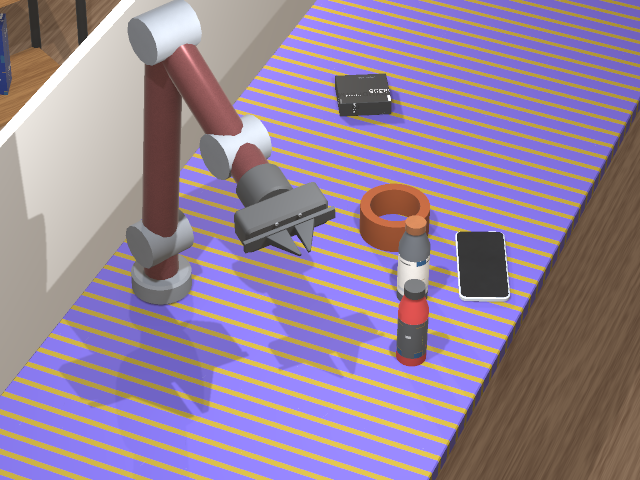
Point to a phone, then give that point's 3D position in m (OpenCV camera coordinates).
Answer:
(482, 266), at (0.242, 0.040, 3.241)

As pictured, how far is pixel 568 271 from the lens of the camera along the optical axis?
4.291 meters

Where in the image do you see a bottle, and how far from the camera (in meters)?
[412, 324], 3.032 meters

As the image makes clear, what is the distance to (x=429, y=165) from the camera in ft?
11.293

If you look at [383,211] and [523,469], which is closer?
[383,211]

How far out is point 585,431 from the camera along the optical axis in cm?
394.8

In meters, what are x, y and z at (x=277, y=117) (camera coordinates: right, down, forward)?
(-0.069, -0.199, 3.535)

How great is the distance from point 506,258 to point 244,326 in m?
0.417

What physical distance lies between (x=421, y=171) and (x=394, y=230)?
209 mm

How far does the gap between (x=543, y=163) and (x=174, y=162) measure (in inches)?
27.58

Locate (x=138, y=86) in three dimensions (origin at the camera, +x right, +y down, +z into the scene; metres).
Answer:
(-0.303, -0.256, 3.622)

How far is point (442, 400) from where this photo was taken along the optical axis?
9.944ft

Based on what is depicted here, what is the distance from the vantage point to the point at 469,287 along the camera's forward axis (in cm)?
320.4

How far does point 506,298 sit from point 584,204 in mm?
286

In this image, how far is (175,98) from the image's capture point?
294.4 centimetres

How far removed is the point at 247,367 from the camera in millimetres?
3077

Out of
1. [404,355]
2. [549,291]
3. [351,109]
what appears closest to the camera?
[404,355]

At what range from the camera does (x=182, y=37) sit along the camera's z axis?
2.870 m

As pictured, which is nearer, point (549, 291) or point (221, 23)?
point (221, 23)
